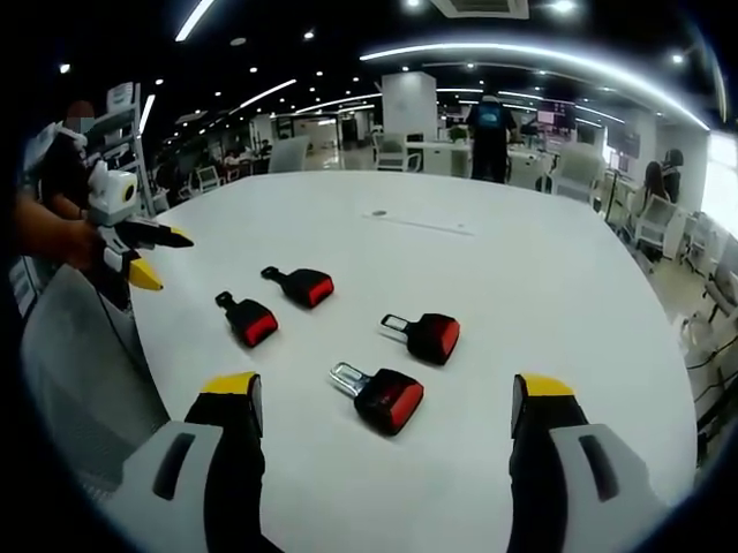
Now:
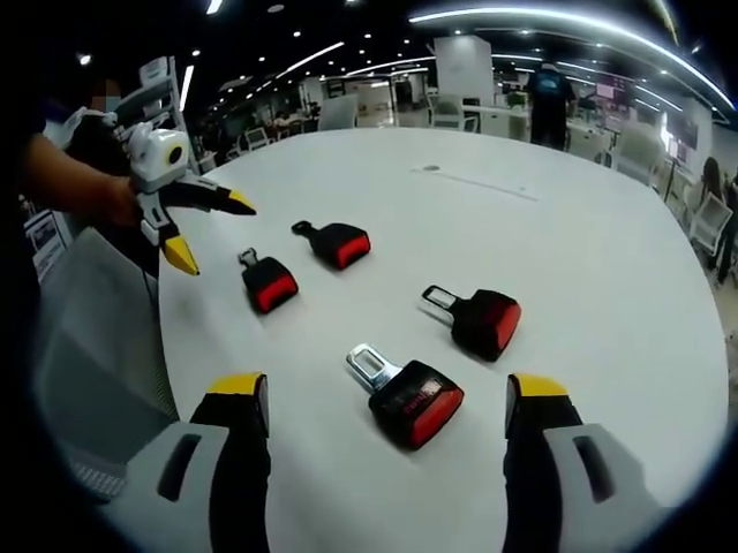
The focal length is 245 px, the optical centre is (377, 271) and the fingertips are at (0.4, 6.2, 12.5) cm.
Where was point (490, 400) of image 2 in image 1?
[444, 392]
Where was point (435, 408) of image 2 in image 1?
[405, 400]
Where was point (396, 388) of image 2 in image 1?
[372, 389]
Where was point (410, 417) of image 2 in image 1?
[388, 408]
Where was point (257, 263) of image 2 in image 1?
[237, 305]
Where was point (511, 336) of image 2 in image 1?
[454, 346]
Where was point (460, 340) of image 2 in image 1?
[414, 352]
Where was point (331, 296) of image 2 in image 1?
[306, 330]
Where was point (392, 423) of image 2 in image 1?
[374, 415]
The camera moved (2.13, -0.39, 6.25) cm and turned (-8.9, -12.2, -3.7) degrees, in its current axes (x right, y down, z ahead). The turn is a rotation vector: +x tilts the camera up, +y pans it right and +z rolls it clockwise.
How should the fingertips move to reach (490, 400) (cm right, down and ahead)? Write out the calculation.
Same point in image 1: (444, 392)
Lens distortion: too large to triangulate
Estimated depth ≈ 15.0 cm
Right of the camera ≈ 8.5 cm
Down from the camera ≈ 9.6 cm
Offset = (right, down, depth) - fingertips = (8.5, 9.6, 15.0) - (0.4, 6.2, 12.5) = (8.1, 3.4, 2.5) cm
Between the fingers? no
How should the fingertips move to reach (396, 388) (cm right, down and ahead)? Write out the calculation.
Same point in image 1: (372, 389)
Lens distortion: small
Corrected for the turn = (372, 389) rotated by (8.9, 12.2, 3.7) degrees = (417, 347)
Shift in y = 347 - 388 = -41 px
Pixels from centre = 347 - 271 = 76 px
Depth = (focal length × move down - pixels from centre × move ahead) / shift = (245 × (-0.39) - 76 × 6.25) / (-41) = (-95.55 - 475) / (-41) = -570.55 / (-41) = 13.9 cm
Right of the camera ≈ 1.2 cm
Down from the camera ≈ 7.3 cm
Offset = (right, down, depth) - fingertips = (1.2, 7.3, 13.9) - (0.4, 6.2, 12.5) = (0.8, 1.1, 1.4) cm
Between the fingers? maybe
